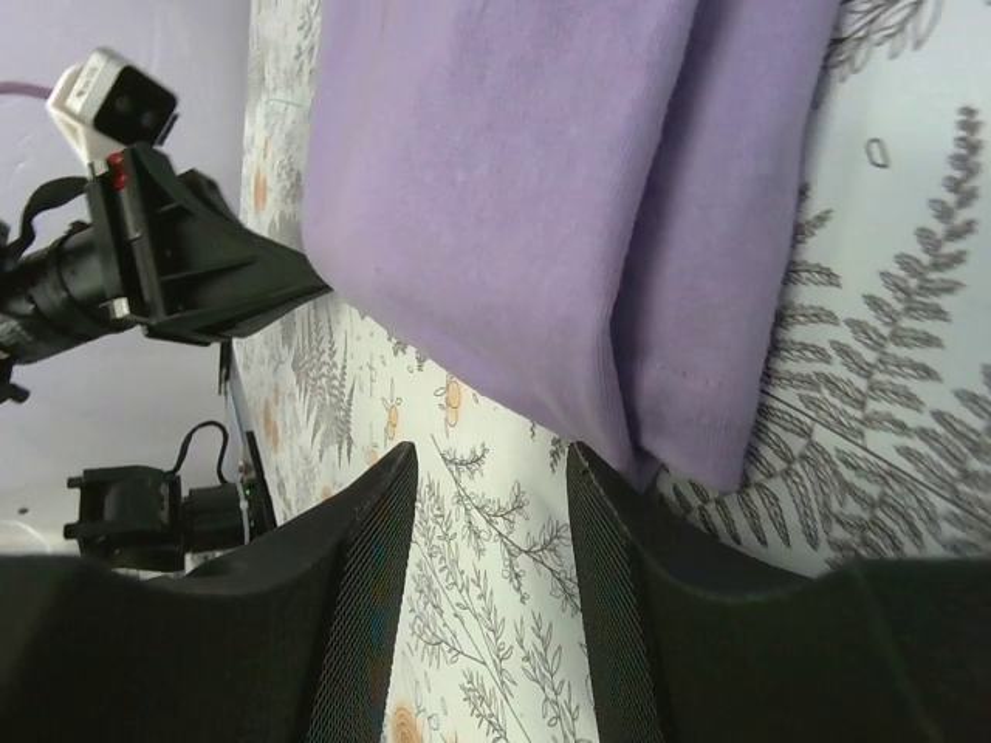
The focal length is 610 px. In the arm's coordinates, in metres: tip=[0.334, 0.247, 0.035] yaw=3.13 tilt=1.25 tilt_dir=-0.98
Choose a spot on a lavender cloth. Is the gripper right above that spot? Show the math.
Lavender cloth: at (514, 150)
Spot straight below the gripper: (561, 452)
Offset right in the image ≈ 0.028 m (as if seen from straight overhead; perspective puts the point's pixel left of the landing spot)
Offset up in the image ≈ 0.064 m
Image right, in the arm's axes = (cos(yaw), sin(yaw)) = (cos(3.13), sin(3.13)) = (-1.000, 0.012)
Image up, in the arm's axes = (-sin(yaw), cos(yaw)) = (-0.012, -1.000)
Move = offset right * image right + offset up * image up = 0.028 * (-1.000, 0.012) + 0.064 * (-0.012, -1.000) = (-0.029, -0.064) m
Goal = tip + move = (0.334, 0.247) + (-0.029, -0.064) = (0.305, 0.183) m
Distance to move = sqrt((-0.029)^2 + (-0.064)^2) = 0.070 m
Lined up (within 0.02 m)? 0.070 >= 0.02, so no
